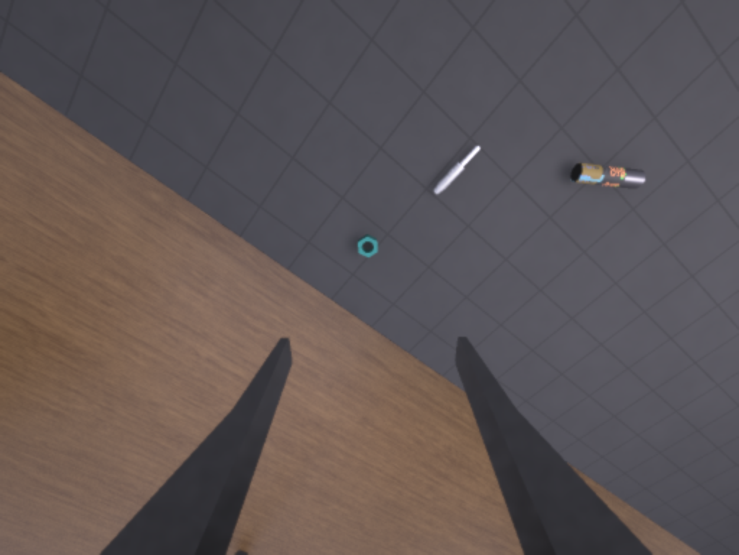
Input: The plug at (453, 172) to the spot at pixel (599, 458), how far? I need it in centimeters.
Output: 40.1 cm.
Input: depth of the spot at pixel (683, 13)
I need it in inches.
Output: 8.3 in.
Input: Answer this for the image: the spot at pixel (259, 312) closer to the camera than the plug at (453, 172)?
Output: Nope.
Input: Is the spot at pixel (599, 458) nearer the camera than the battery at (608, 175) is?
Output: Nope.
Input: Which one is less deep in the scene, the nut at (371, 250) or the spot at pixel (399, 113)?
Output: The spot at pixel (399, 113).
